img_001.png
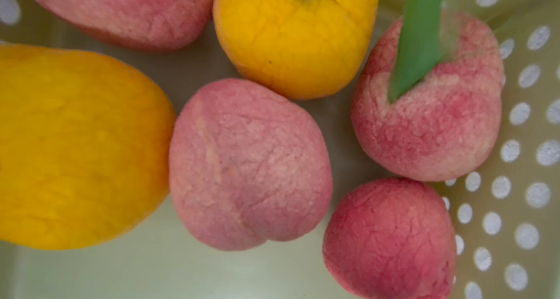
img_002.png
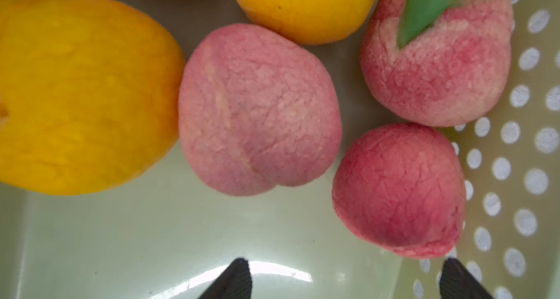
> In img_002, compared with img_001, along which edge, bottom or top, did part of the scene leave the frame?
Top
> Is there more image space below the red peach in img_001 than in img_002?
No
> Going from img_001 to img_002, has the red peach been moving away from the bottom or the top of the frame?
The bottom
